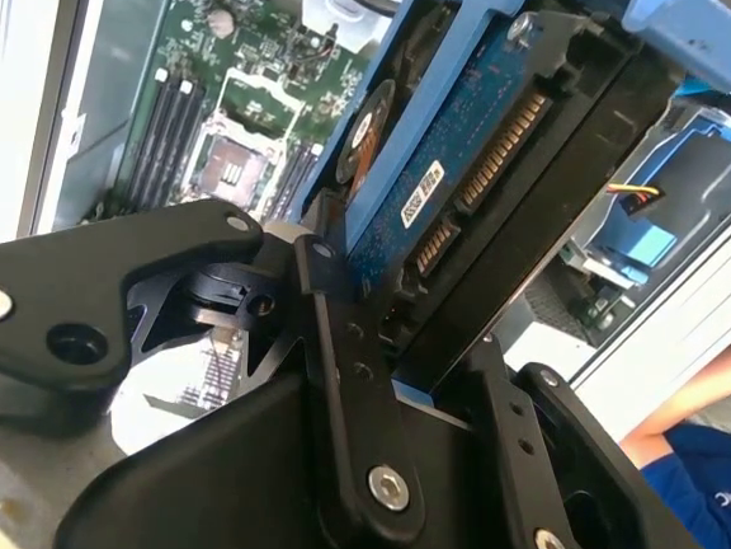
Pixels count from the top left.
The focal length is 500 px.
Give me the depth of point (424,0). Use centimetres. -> About 15.5cm from the camera.
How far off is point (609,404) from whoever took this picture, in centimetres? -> I'd estimate 42.6cm.
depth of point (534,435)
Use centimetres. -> The camera is 9.3cm from point (534,435).
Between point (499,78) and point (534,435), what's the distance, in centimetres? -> Approximately 6.8cm.
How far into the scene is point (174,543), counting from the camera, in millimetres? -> 56mm or so.
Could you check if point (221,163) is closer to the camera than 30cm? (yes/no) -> No.
